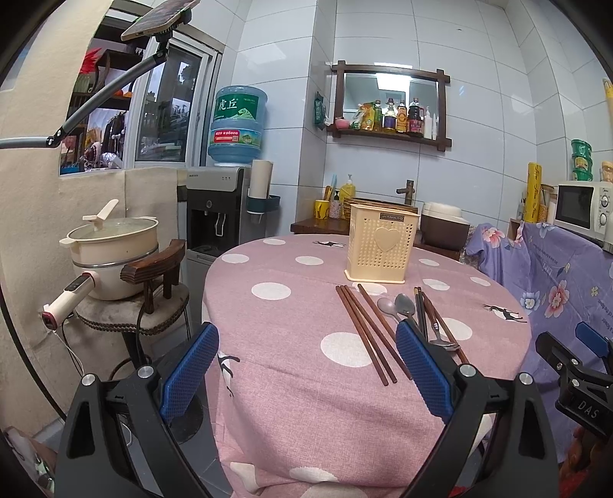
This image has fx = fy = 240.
Query: Which has the lower depth value, the point at [226, 297] or the point at [501, 250]?
Result: That would be the point at [226, 297].
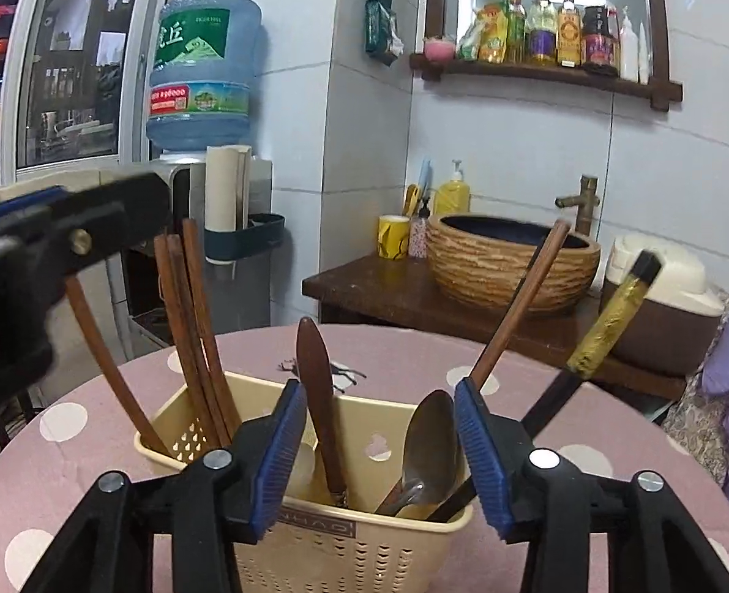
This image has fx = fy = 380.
Query: Which has the lower depth value, the point at [175, 65] or the point at [153, 439]?
Result: That would be the point at [153, 439].
